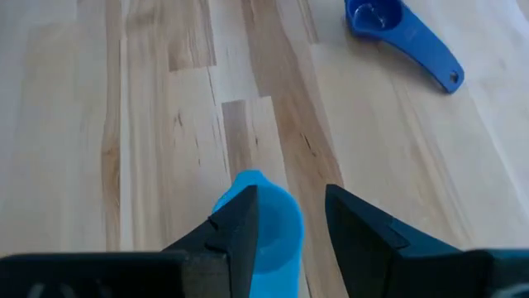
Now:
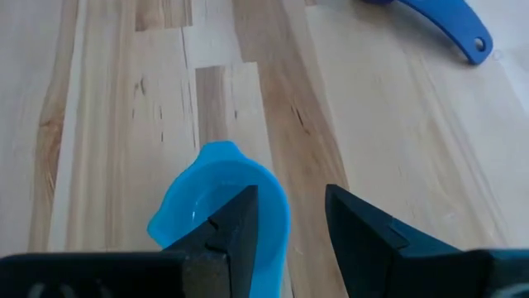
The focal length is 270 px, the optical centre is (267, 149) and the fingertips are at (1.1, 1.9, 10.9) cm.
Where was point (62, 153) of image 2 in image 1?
[122, 179]
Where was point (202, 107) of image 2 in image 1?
[229, 136]
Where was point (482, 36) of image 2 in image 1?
[455, 69]
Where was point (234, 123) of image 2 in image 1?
[255, 149]
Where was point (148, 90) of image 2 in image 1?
[184, 123]
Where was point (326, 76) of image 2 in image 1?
[328, 106]
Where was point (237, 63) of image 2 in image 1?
[255, 97]
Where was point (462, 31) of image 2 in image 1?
[438, 67]
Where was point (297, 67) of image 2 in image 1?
[304, 99]
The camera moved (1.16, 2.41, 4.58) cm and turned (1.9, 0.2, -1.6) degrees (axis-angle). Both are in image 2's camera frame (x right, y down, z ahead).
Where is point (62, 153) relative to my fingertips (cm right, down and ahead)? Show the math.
Same point in image 1: (122, 179)
Lens distortion: small
With the camera's turn undone = (122, 179) rotated by (-1.9, -0.2, 1.6) degrees = (119, 184)
Shift in x = 119 - 62 = 57 px
Pixels from centre = 119 - 267 = -148 px
Depth = (focal length × move right - pixels from centre × move ahead) / shift = (270 × 1.16 - (-148) × 4.58) / 57 = (313.2 - (-677.84)) / 57 = 991.04 / 57 = 17.4 cm
Right of the camera ≈ -13.5 cm
Down from the camera ≈ 0.2 cm
From the fingertips = (right, down, depth) - fingertips = (-13.5, 0.2, 17.4) - (1.1, 1.9, 10.9) = (-14.6, -1.7, 6.5) cm
If I closed now, would that point be between the fingertips? no
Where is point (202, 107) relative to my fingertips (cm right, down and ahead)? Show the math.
Same point in image 1: (229, 136)
Lens distortion: small
With the camera's turn undone = (229, 136) rotated by (-1.9, -0.2, 1.6) degrees = (228, 144)
Shift in y = 144 - 107 = 37 px
Pixels from centre = 144 - 149 = -5 px
Depth = (focal length × move down - pixels from centre × move ahead) / shift = (270 × 2.41 - (-5) × 4.58) / 37 = (650.7 - (-22.9)) / 37 = 673.6 / 37 = 18.2 cm
Right of the camera = (x - centre x) × depth / focal length = (202 - 267) × 18.2 / 270 = -4.4 cm
Down from the camera = (y - centre y) × depth / focal length = (107 - 149) × 18.2 / 270 = -2.8 cm
From the fingertips = (right, down, depth) - fingertips = (-4.4, -2.8, 18.2) - (1.1, 1.9, 10.9) = (-5.5, -4.7, 7.3) cm
If I closed now, would that point be between the fingertips? no
